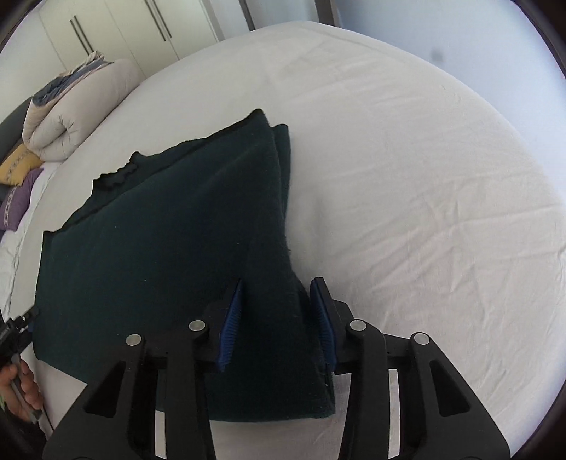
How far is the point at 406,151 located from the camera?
0.15 meters

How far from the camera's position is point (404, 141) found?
157 millimetres

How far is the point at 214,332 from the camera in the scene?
0.07 metres

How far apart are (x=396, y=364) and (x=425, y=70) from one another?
37.9 centimetres

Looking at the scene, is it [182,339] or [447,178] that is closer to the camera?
[182,339]

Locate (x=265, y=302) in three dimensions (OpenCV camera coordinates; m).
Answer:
(-0.006, 0.038, 0.111)

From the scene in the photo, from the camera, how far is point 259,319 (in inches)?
4.27

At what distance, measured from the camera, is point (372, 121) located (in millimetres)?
180

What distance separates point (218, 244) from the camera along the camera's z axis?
14.2cm

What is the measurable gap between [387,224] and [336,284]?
0.05m

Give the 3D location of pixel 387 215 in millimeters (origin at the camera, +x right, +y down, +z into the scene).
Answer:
(72, -10, 129)

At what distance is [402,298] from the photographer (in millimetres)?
102

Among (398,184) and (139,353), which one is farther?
(398,184)

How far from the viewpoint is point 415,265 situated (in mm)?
108

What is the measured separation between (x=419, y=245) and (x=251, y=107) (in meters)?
0.26

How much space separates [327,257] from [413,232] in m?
0.06

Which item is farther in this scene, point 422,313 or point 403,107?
point 403,107

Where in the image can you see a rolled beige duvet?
(71, 105)
